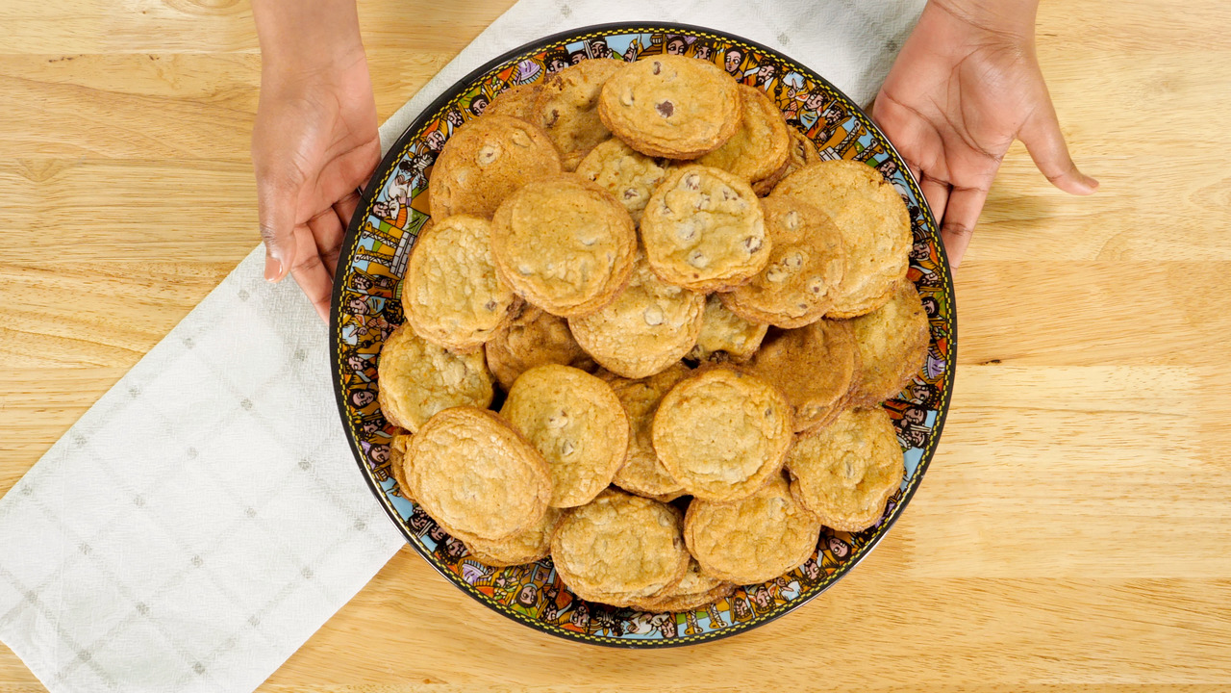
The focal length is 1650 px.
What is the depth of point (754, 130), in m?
1.034
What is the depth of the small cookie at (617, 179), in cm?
101.7
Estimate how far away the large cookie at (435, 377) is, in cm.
103.0
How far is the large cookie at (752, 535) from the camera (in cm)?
104.0
